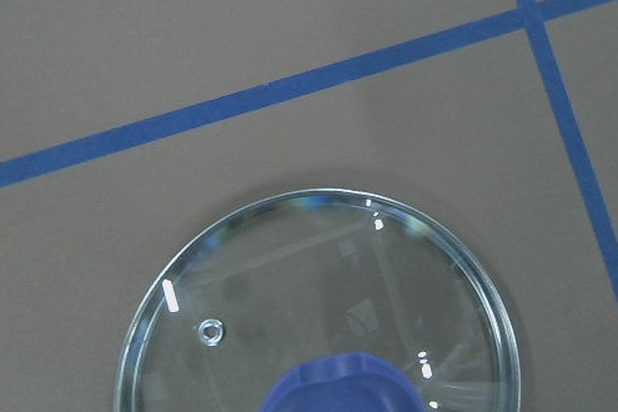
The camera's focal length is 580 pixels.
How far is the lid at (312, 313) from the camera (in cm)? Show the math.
Actual size ≈ 16.5 cm
Endpoints: (135, 313), (508, 313)
Size in the image = 508 − 135 = 373 px
Distance = focal length × actual size ÷ size in the image = 580 × 16.5 ÷ 373 = 25.7 cm
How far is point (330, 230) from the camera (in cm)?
26.0
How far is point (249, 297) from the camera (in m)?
0.253
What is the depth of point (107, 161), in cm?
24.7
